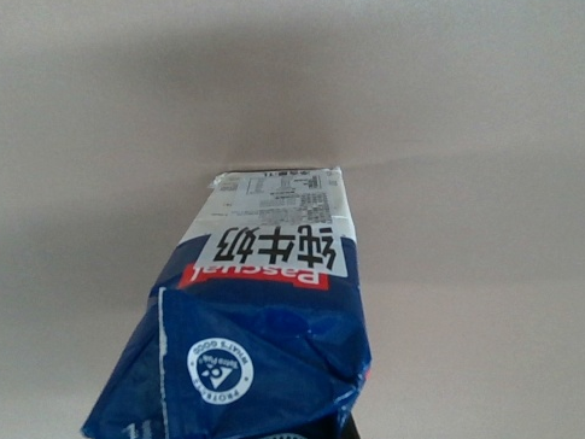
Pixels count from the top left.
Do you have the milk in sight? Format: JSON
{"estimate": true}
